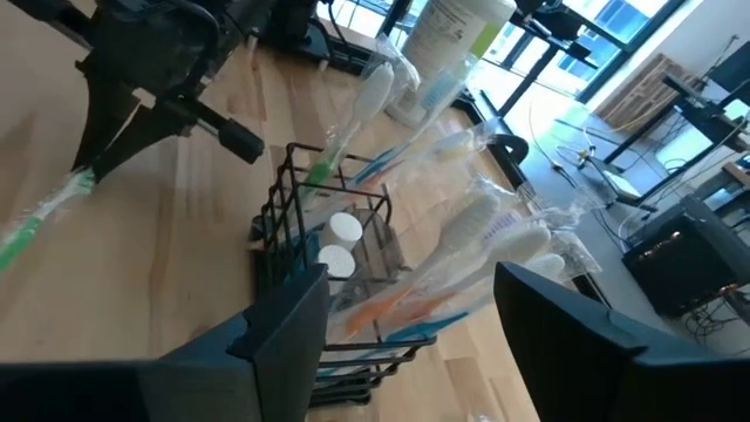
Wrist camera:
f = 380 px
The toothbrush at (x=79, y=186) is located 284 mm from the end effector's fingertips.
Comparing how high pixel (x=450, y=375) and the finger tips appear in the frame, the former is lower.
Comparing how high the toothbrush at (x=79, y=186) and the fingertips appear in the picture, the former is higher.
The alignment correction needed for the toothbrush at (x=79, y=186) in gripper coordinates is 230 mm left and 24 mm down.
